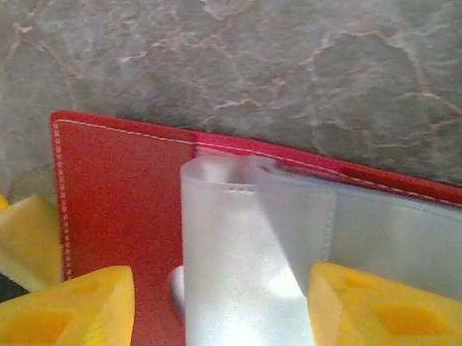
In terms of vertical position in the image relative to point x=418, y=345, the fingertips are further up.
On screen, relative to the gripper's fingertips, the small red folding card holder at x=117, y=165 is higher.
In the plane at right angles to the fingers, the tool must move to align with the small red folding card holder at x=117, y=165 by 3.4 centimetres to the left and 0.6 centimetres up.
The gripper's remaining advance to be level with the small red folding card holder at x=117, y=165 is 4.4 centimetres.
